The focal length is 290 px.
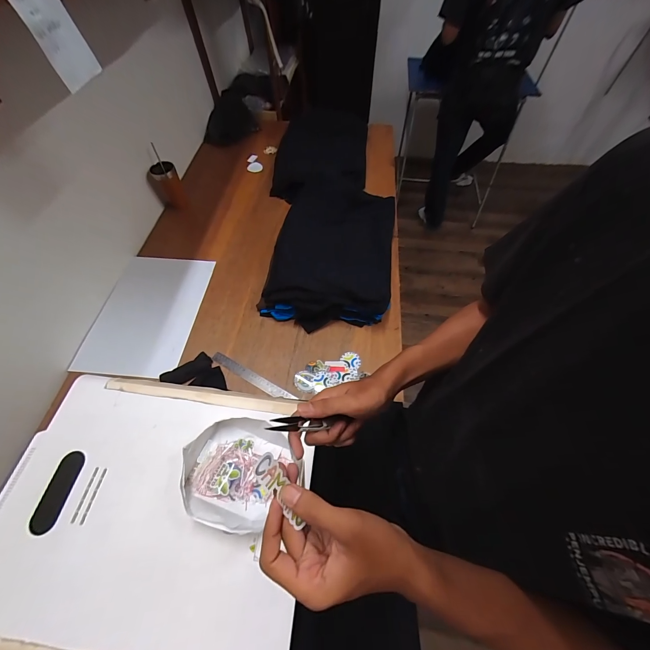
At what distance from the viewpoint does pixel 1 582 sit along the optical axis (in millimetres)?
429

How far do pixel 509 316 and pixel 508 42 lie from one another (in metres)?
1.74

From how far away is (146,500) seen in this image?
484mm

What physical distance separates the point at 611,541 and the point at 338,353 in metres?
0.65

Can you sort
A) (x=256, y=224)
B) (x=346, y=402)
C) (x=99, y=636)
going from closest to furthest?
(x=346, y=402), (x=99, y=636), (x=256, y=224)

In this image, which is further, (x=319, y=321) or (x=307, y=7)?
(x=307, y=7)

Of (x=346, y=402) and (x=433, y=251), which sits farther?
(x=433, y=251)

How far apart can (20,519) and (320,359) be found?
2.079 feet

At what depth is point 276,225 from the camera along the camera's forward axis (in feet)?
3.47

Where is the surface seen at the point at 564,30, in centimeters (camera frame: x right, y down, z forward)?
(146.9, -180.5, 176.4)

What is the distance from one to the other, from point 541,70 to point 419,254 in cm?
143.5

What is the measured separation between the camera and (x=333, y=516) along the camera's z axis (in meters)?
0.24

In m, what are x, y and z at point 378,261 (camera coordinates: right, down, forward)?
(0.175, -0.208, 0.937)

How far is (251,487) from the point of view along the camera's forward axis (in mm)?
489

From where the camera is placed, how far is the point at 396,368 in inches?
15.29

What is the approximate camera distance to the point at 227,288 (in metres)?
0.91

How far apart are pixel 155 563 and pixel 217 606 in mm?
116

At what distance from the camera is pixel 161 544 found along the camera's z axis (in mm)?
455

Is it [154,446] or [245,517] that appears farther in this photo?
[154,446]

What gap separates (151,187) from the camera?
102.3 cm

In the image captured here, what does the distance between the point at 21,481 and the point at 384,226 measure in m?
1.09

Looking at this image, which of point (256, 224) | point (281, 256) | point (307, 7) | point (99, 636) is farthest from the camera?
point (307, 7)

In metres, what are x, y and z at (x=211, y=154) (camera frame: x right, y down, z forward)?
(-0.480, -0.719, 1.214)
